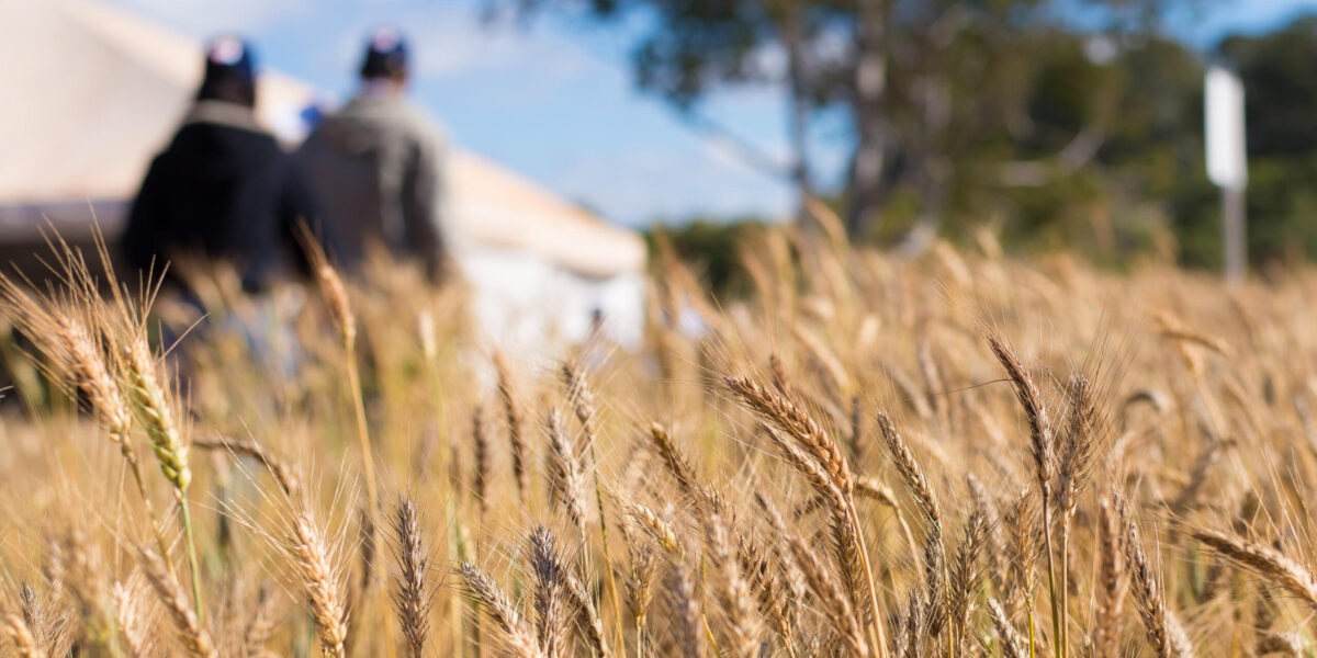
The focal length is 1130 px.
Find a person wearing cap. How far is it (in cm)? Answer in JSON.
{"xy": [222, 184], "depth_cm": 381.5}
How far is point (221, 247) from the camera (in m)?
3.841
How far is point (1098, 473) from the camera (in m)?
2.204
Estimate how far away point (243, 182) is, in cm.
383.0
